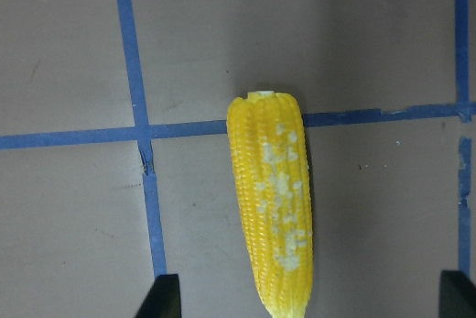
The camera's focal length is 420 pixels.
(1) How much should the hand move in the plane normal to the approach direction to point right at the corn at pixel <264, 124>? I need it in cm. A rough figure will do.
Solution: Left by 2 centimetres and up by 5 centimetres
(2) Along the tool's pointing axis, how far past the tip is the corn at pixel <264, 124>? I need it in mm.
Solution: 111 millimetres
